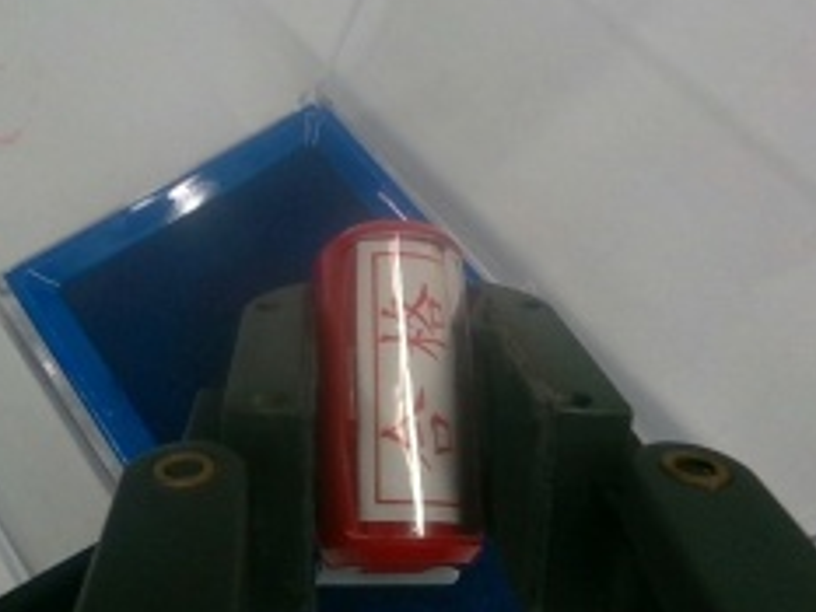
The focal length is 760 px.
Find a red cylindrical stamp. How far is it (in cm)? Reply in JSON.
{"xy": [400, 508], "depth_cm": 8.4}
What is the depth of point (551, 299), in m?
0.181
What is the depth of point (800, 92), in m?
0.212
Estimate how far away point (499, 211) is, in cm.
19.1
